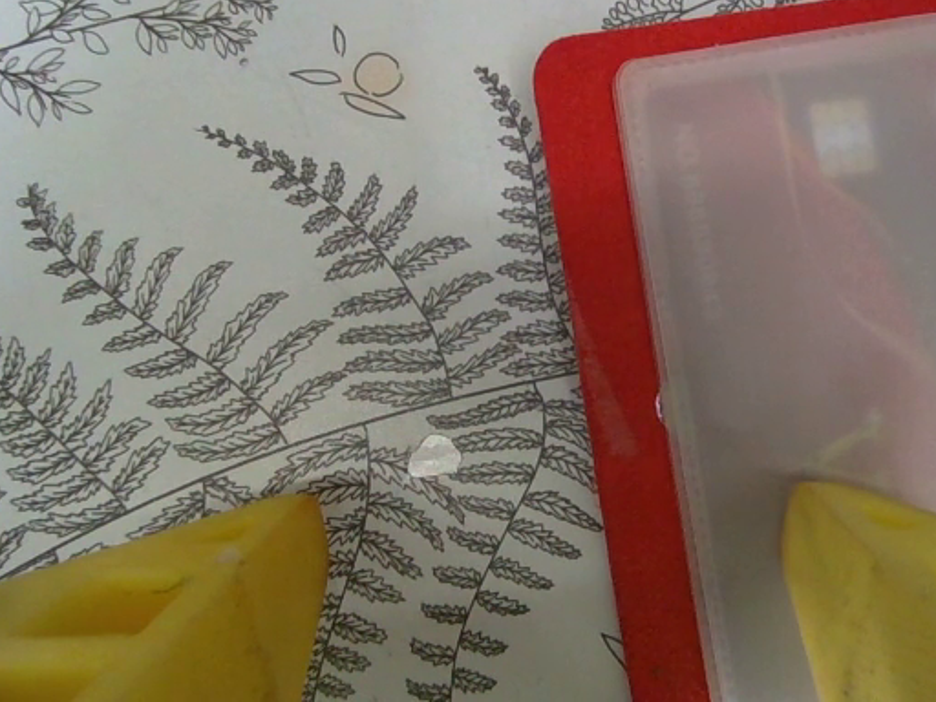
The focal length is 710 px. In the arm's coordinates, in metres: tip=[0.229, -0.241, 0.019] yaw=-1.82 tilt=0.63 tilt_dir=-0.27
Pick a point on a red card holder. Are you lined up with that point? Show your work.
Red card holder: at (582, 284)
Spot straight below the gripper: (554, 516)
Gap right in the picture ~ 0.004 m
Gap up in the picture ~ 0.032 m
Picture right, in the arm's axes = (cos(yaw), sin(yaw)) = (cos(-1.82), sin(-1.82)) = (-0.247, -0.969)
Picture up, in the arm's axes = (-sin(yaw), cos(yaw)) = (0.969, -0.247)
Move = gap right * picture right + gap up * picture up = 0.004 * (-0.247, -0.969) + 0.032 * (0.969, -0.247) = (0.030, -0.012) m
Goal = tip + move = (0.229, -0.241) + (0.030, -0.012) = (0.259, -0.253) m
Distance to move = sqrt(0.030**2 + (-0.012)**2) = 0.032 m
Lined up (within 0.02 m)? 0.032 >= 0.02, so no
